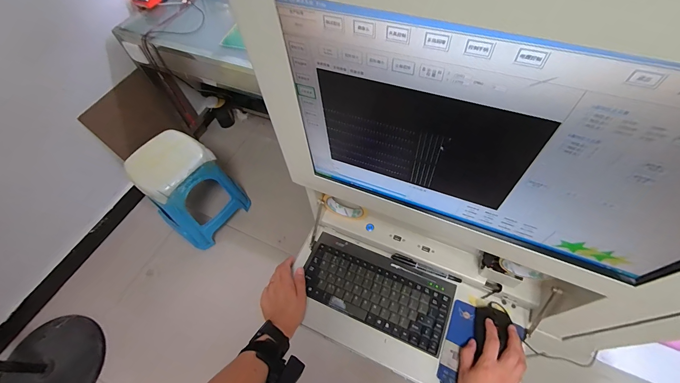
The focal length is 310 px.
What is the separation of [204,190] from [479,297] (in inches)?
65.74

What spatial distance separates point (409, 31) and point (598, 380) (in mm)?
1854

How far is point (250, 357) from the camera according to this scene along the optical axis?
1.534ft

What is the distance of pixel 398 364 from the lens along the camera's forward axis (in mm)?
547

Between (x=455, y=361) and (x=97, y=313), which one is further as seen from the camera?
(x=97, y=313)

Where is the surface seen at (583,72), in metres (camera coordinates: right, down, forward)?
(0.161, -0.078, 0.203)

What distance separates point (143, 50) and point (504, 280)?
5.675 ft

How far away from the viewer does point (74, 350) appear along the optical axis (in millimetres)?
1365

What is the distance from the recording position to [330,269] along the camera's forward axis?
0.640 meters

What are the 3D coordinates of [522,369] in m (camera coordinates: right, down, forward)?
(0.290, 0.283, 0.491)

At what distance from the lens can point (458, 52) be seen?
227mm

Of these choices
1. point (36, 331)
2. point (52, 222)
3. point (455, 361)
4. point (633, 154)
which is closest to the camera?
point (633, 154)

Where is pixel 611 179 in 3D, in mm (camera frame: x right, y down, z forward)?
(230, -10, 261)

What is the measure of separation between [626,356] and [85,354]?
6.198 ft

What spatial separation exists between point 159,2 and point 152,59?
0.298 metres

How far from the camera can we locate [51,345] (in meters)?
1.354

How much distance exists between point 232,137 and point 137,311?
1.166 metres

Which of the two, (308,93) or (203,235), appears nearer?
(308,93)

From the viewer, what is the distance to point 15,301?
1376mm

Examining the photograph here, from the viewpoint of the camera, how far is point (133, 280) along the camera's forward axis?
5.022 ft

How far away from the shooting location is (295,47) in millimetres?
288

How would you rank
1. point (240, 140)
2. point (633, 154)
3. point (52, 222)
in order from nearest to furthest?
point (633, 154) → point (52, 222) → point (240, 140)
